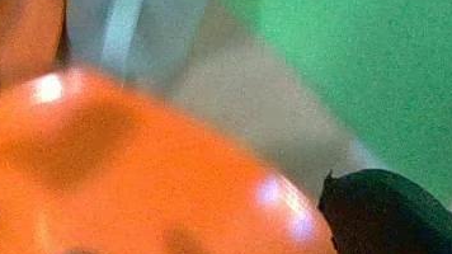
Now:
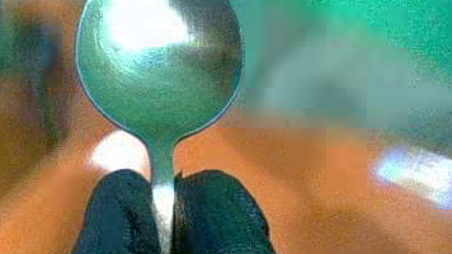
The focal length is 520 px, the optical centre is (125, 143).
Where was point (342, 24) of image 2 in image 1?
[265, 43]
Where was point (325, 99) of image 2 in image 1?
[230, 105]
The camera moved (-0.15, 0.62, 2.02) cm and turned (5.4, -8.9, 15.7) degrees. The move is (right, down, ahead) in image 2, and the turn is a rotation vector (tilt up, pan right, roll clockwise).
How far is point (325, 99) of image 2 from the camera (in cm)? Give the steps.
Match in image 1: (230, 105)
Lens distortion: small
With the camera's turn undone = (230, 105) rotated by (-5.4, 8.9, -15.7) degrees = (307, 114)
Disparity in x = 307 - 325 = -18 px
Pixels from centre = 307 - 125 = 182 px
Depth = (focal length · move right - pixels from centre · move ahead) / disparity = (520 · (-0.15) - 182 · 2.02) / (-18) = (-78 - 367.64) / (-18) = -445.64 / (-18) = 24.8 cm
